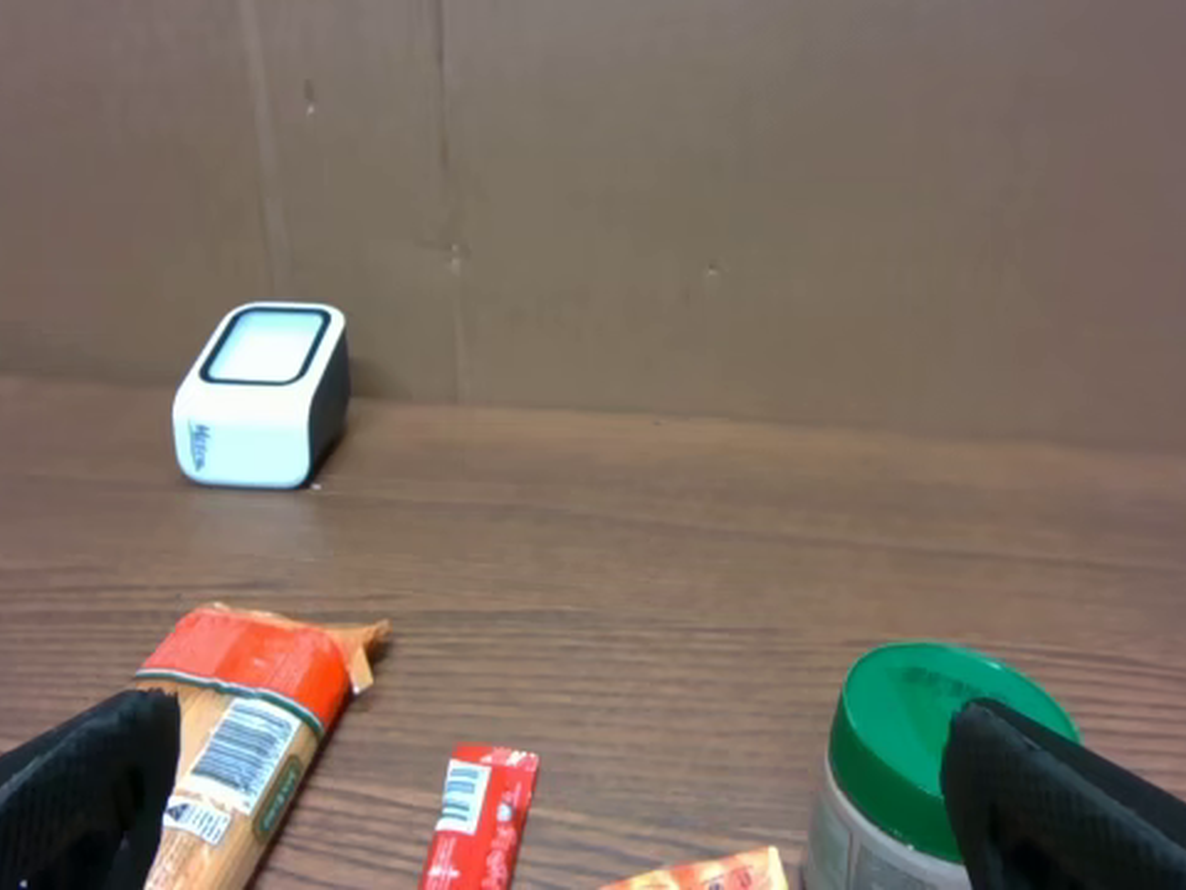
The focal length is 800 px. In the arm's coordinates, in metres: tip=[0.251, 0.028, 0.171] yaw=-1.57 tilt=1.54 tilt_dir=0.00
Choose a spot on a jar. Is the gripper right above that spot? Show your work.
Jar: pixel (880, 844)
Going straight down, the gripper lands: below the image
Offset right in the image ≈ 0.090 m
Offset up in the image ≈ 0.082 m
Image right, in the arm's axes = (cos(yaw), sin(yaw)) = (cos(-1.57), sin(-1.57)) = (0.001, -1.000)
Image up, in the arm's axes = (-sin(yaw), cos(yaw)) = (1.000, 0.001)
Move = offset right × image right + offset up × image up = 0.090 × (0.001, -1.000) + 0.082 × (1.000, 0.001) = (0.082, -0.090) m
Goal = tip + move = (0.251, 0.028) + (0.082, -0.090) = (0.333, -0.062) m
Length of the move = √(0.082² + (-0.090)²) = 0.122 m
Lined up (within 0.02 m)? 0.122 ≥ 0.02, so no
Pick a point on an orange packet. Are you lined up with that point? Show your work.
Orange packet: pixel (260, 671)
Going straight down, the gripper lands: below the image
Offset right in the image ≈ -0.121 m
Offset up in the image ≈ 0.175 m
Image right, in the arm's axes = (cos(yaw), sin(yaw)) = (cos(-1.57), sin(-1.57)) = (0.001, -1.000)
Image up, in the arm's axes = (-sin(yaw), cos(yaw)) = (1.000, 0.001)
Move = offset right × image right + offset up × image up = -0.121 × (0.001, -1.000) + 0.175 × (1.000, 0.001) = (0.175, 0.121) m
Goal = tip + move = (0.251, 0.028) + (0.175, 0.121) = (0.426, 0.149) m
Length of the move = √(0.175² + 0.121²) = 0.213 m
Lined up (within 0.02 m)? 0.213 ≥ 0.02, so no
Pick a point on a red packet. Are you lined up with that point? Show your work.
Red packet: pixel (490, 775)
Going straight down, the gripper lands: below the image
Offset right in the image ≈ -0.027 m
Offset up in the image ≈ 0.146 m
Image right, in the arm's axes = (cos(yaw), sin(yaw)) = (cos(-1.57), sin(-1.57)) = (0.001, -1.000)
Image up, in the arm's axes = (-sin(yaw), cos(yaw)) = (1.000, 0.001)
Move = offset right × image right + offset up × image up = -0.027 × (0.001, -1.000) + 0.146 × (1.000, 0.001) = (0.146, 0.027) m
Goal = tip + move = (0.251, 0.028) + (0.146, 0.027) = (0.397, 0.055) m
Length of the move = √(0.146² + 0.027²) = 0.148 m
Lined up (within 0.02 m)? 0.148 ≥ 0.02, so no
